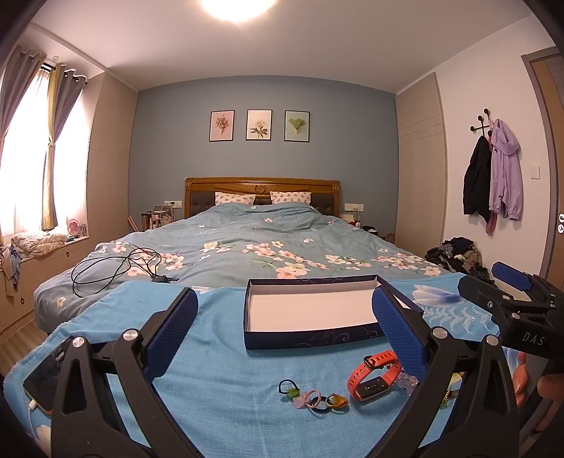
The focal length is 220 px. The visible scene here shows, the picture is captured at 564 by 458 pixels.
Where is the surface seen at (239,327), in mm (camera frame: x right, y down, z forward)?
(-73, 161, 317)

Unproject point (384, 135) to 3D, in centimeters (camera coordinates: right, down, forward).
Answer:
(130.6, -120.7, 245.5)

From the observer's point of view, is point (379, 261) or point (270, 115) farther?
point (270, 115)

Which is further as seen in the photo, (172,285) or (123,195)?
(123,195)

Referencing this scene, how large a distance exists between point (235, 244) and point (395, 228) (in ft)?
7.917

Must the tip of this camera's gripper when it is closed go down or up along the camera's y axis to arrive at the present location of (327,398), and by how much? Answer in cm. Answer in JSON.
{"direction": "down", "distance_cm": 14.8}

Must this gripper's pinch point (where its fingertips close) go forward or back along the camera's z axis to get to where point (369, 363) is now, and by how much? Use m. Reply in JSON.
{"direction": "forward", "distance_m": 0.041}

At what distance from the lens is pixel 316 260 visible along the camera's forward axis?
0.981 meters

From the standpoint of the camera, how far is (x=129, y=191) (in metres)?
2.358

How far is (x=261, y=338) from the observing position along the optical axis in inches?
10.43

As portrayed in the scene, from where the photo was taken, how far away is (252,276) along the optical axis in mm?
653

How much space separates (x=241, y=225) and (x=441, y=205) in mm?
1900

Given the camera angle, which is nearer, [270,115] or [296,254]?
[296,254]

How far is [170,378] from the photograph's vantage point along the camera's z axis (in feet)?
0.602

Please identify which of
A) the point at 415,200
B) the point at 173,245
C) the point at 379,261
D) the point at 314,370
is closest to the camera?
the point at 314,370

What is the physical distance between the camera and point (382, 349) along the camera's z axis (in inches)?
10.16

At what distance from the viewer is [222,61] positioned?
73.86 inches

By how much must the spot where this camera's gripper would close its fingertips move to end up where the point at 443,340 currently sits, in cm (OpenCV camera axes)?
(5.6, 0.5, -7.8)

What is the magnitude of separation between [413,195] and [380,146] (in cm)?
77.2

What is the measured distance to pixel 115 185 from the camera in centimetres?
205.9

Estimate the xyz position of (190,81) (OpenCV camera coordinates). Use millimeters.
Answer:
(-1238, -1914, 2193)

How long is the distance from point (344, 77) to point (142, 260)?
2.855 meters

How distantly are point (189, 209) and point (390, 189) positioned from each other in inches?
98.81

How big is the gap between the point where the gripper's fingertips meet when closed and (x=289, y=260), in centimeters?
69.7

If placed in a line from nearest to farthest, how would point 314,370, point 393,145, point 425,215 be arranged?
point 314,370
point 425,215
point 393,145

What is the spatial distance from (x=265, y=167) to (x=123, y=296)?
226.1 centimetres

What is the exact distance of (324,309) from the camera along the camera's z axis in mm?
386
